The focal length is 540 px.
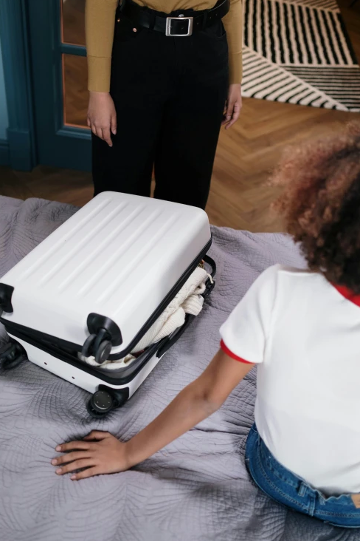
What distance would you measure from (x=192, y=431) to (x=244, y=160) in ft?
5.69

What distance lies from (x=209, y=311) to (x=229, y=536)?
0.55 meters

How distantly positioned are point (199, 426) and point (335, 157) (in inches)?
25.4

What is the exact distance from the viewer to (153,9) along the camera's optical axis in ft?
4.08

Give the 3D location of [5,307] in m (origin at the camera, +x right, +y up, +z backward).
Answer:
(-0.34, -0.07, -1.06)

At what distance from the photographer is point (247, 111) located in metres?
2.90

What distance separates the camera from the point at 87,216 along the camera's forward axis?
1.24 meters

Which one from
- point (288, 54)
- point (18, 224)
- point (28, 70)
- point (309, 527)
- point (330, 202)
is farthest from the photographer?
point (288, 54)

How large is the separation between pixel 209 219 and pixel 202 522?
4.66ft

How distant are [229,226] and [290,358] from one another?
1.49m

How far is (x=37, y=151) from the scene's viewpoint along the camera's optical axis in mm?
2314

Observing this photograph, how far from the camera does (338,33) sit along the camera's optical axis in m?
3.81

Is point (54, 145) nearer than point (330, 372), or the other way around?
point (330, 372)

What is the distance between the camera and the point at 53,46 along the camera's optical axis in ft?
6.54

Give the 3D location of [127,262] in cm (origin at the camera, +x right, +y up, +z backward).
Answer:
(-11, 2, -110)

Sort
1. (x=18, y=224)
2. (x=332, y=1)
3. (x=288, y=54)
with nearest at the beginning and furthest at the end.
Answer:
(x=18, y=224), (x=288, y=54), (x=332, y=1)

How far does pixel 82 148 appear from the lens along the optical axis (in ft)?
7.44

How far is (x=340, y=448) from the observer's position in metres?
0.77

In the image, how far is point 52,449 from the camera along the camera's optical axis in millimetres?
994

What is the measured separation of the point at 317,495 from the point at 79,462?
1.32 feet

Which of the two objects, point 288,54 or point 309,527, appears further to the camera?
point 288,54

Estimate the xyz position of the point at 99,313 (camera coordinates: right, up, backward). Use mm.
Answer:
(-146, -78, -984)
